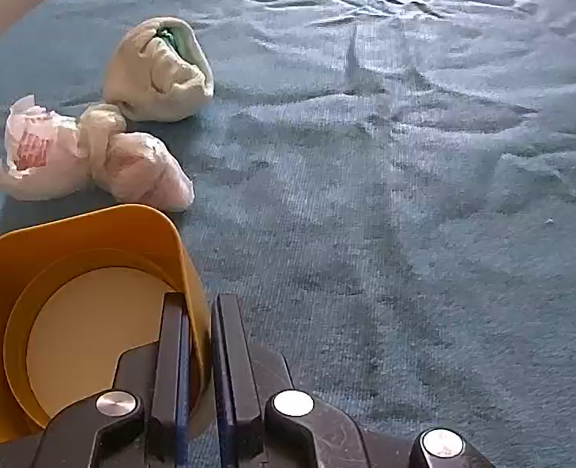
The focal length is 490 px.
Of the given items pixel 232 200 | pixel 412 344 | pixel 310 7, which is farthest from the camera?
pixel 310 7

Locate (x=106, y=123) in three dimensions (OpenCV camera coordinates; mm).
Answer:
(-84, -51, 209)

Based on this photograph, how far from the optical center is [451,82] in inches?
10.28

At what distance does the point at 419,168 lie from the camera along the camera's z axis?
219 mm

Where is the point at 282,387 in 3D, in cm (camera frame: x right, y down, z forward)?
(0.0, 2.8, 8.6)

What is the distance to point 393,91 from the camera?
0.260 m

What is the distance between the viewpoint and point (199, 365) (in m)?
0.106

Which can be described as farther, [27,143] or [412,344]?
[27,143]

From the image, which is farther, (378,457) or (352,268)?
(352,268)

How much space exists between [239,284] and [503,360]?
0.341 ft

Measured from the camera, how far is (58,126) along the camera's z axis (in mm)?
195

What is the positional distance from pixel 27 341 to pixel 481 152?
0.208 meters

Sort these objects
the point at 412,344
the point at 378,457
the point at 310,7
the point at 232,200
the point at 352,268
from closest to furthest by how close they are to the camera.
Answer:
the point at 378,457, the point at 412,344, the point at 352,268, the point at 232,200, the point at 310,7

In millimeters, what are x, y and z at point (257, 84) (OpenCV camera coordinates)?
(-17, -88, 278)

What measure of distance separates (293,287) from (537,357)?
0.097 meters

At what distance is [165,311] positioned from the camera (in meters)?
0.102

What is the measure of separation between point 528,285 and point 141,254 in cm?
14.4

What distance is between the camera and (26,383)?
0.366 feet

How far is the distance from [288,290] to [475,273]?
7.4cm

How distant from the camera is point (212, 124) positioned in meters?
0.256

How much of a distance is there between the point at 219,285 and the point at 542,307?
127 mm

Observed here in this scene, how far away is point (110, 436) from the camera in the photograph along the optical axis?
68 mm
